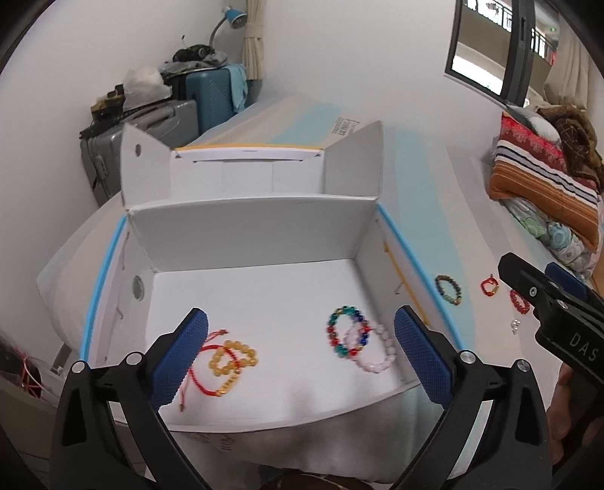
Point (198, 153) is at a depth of 0.429 metres.
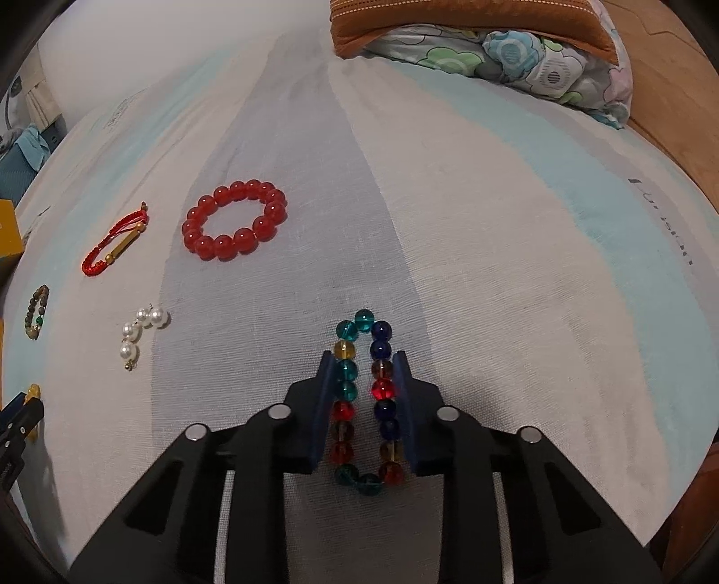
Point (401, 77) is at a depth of 0.389 metres.
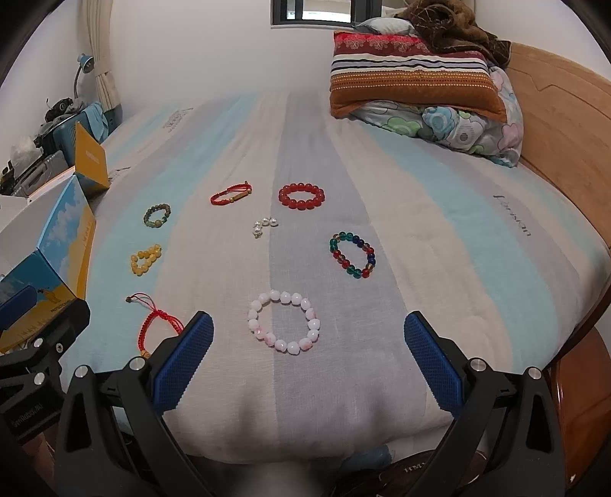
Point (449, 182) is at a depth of 0.455 metres.
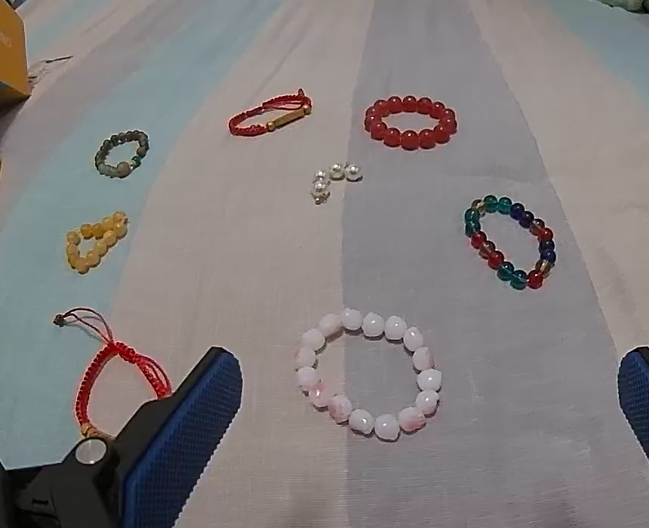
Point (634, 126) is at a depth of 0.337 metres.
